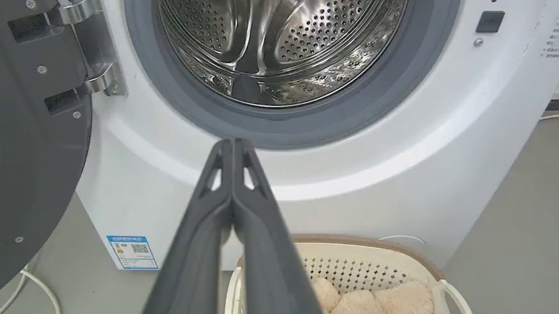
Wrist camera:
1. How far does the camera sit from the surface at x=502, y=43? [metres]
0.363
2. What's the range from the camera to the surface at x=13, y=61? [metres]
0.251
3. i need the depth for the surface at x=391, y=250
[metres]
0.529
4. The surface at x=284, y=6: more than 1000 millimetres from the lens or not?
No
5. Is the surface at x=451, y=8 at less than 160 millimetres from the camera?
No
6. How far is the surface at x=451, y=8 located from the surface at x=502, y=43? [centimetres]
7.9
